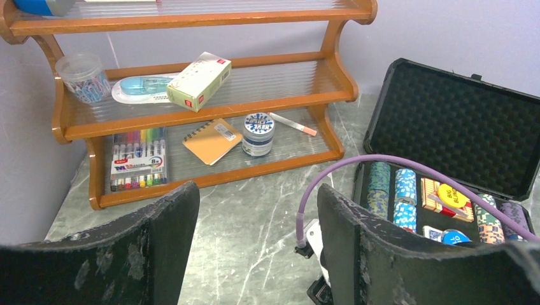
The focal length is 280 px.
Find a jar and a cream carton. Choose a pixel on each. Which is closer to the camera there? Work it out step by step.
Jar: pixel (259, 126), depth ≈ 53.1 cm
Cream carton: pixel (195, 84), depth ≈ 43.1 cm
Depths: 43.1 < 53.1
Answer: cream carton
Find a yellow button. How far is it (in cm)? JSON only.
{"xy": [451, 196], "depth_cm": 49.9}
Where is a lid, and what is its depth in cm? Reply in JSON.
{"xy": [454, 123], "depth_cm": 56.5}
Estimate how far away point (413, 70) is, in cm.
56.3
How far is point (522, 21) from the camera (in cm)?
61.2
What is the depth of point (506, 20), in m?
0.61
